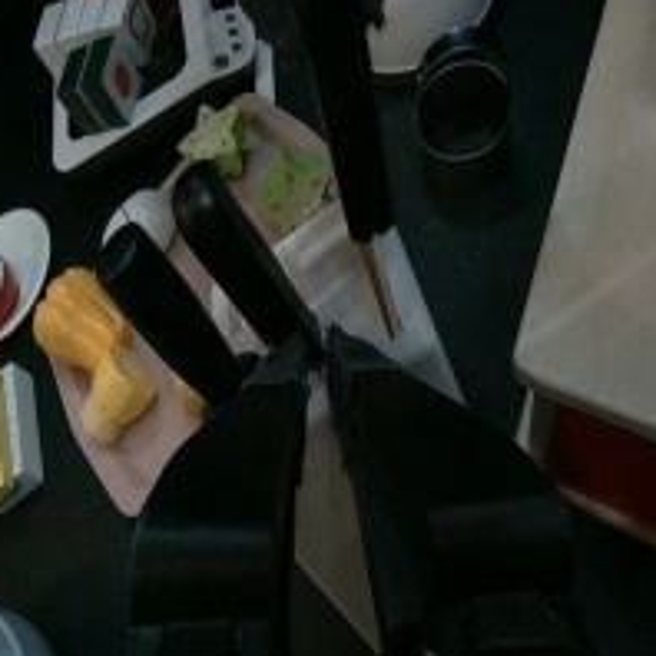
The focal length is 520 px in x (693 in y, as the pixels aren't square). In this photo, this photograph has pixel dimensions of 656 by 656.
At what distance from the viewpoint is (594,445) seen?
8.02 inches

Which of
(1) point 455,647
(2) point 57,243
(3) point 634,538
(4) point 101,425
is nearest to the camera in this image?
(1) point 455,647

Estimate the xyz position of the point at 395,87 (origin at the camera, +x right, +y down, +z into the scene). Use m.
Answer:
(0.048, -0.128, 0.370)

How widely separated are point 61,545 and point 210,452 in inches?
11.53

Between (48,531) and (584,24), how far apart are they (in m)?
0.43

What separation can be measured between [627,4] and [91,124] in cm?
34.7

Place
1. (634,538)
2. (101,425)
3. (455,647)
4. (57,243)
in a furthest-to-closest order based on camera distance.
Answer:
1. (57,243)
2. (101,425)
3. (634,538)
4. (455,647)

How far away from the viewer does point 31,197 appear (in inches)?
16.99

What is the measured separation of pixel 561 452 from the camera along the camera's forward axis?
8.97 inches

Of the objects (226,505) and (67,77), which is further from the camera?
(67,77)

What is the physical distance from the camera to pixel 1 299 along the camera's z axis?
0.38m

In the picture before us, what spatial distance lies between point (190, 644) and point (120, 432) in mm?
285

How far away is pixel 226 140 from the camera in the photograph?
13.92 inches

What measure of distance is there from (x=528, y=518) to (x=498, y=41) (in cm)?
28.6

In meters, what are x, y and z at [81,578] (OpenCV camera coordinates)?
(-0.153, 0.116, 0.315)

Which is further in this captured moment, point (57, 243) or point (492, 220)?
point (57, 243)

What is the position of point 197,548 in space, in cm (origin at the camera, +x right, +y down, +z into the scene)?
(-1.8, 2.3, 7.1)

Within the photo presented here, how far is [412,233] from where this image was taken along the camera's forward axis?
332 mm

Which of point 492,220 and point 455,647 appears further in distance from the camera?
point 492,220

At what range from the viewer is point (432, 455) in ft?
0.28

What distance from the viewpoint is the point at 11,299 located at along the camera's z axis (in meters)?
0.39

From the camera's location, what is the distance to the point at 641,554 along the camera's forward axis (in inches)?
9.86

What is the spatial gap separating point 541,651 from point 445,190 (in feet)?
0.92
